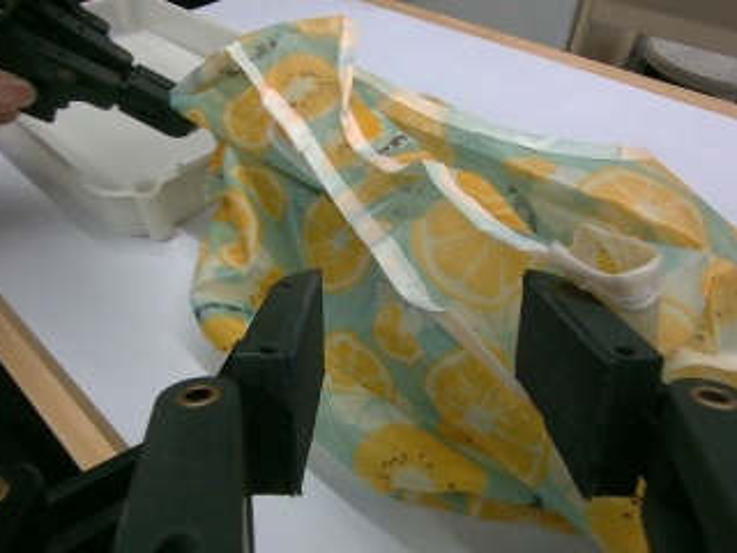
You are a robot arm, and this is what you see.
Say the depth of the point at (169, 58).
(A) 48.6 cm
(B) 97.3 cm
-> A
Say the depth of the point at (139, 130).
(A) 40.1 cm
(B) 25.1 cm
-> A
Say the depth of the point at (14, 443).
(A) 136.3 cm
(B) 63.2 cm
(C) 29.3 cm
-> C
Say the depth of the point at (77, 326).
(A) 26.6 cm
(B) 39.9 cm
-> A
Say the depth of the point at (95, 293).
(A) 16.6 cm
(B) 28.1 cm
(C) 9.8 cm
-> B
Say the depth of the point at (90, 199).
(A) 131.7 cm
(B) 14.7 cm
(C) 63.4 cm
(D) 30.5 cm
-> D
